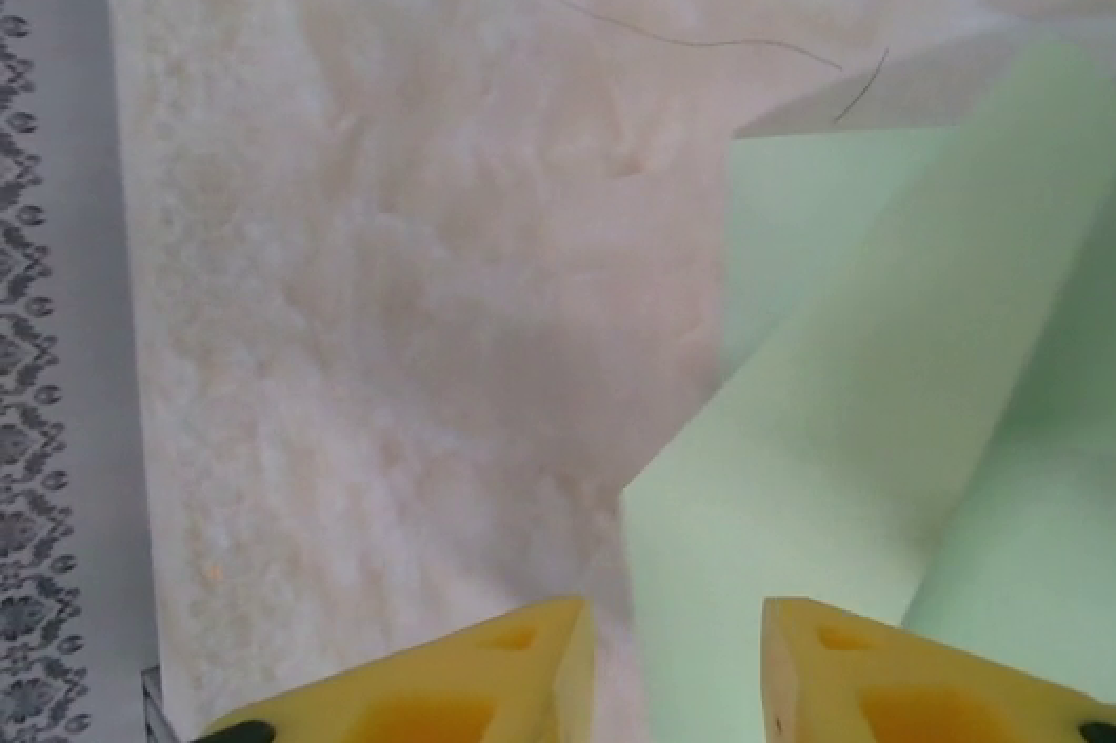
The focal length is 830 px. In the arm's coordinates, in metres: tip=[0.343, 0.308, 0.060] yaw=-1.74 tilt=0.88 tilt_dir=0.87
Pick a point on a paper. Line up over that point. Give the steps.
Paper: at (815, 480)
Where the gripper would land: (913, 536)
Error right in the image ≈ -0.019 m
Error up in the image ≈ 0.005 m
Image right, in the arm's axes = (cos(yaw), sin(yaw)) = (cos(-1.74), sin(-1.74)) = (-0.168, -0.986)
Image up, in the arm's axes = (-sin(yaw), cos(yaw)) = (0.986, -0.168)
Move = error right × image right + error up × image up = -0.019 × (-0.168, -0.986) + 0.005 × (0.986, -0.168) = (0.008, 0.018) m
New position = tip + move = (0.343, 0.308) + (0.008, 0.018) = (0.351, 0.326) m
Length of the move = √(0.008² + 0.018²) = 0.01970 m
Lined up before moving (within 0.02 m)? 0.01970 < 0.02, so yes
